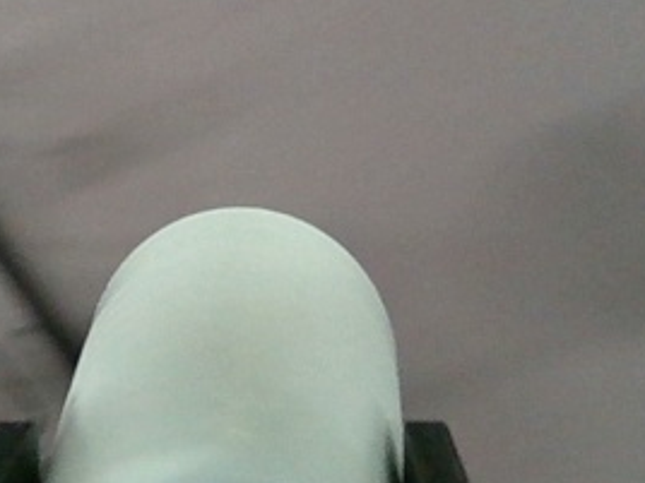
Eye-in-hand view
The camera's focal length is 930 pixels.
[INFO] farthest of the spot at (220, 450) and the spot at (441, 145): the spot at (441, 145)
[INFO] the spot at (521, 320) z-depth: 363 millimeters
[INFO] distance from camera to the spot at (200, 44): 338 millimeters
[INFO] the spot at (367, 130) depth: 343 millimeters
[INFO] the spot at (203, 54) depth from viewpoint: 339 millimeters
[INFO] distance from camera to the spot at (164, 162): 356 millimeters
